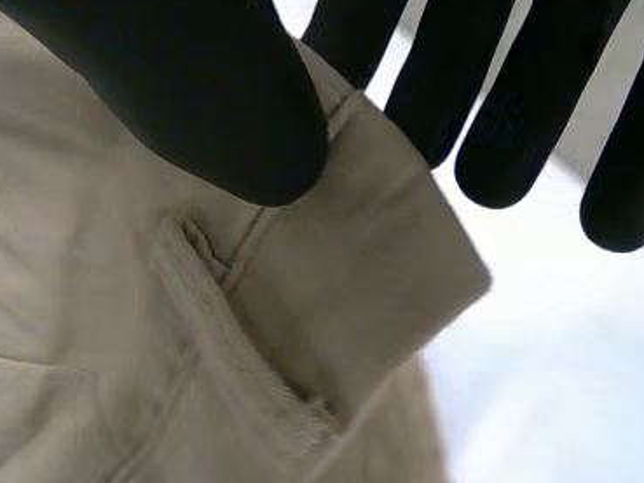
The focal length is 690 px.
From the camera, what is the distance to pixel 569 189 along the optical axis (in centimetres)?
62.9

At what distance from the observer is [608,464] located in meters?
0.370

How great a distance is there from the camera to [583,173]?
0.658 meters

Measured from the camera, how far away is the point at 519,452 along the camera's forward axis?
0.350 metres

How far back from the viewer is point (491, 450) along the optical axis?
34.4cm

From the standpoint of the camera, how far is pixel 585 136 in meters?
0.646
